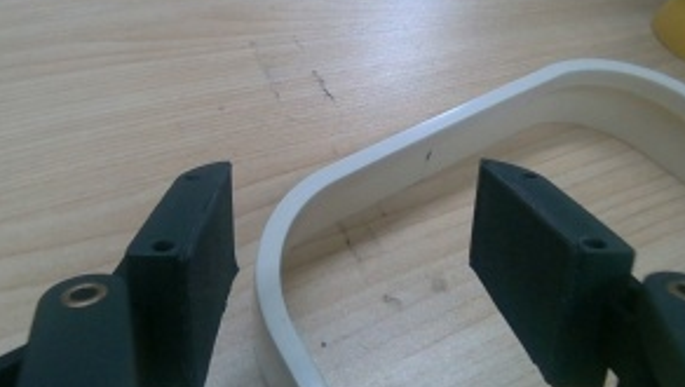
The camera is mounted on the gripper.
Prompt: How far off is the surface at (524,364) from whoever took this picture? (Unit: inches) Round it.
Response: Roughly 6 inches

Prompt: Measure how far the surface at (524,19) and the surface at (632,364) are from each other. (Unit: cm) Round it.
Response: Roughly 24 centimetres

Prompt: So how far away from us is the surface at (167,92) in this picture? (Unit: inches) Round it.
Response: Roughly 8 inches

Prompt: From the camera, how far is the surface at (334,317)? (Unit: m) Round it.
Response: Roughly 0.15 metres

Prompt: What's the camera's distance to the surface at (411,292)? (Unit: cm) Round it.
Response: Roughly 16 centimetres

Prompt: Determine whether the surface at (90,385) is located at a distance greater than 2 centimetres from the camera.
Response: Yes

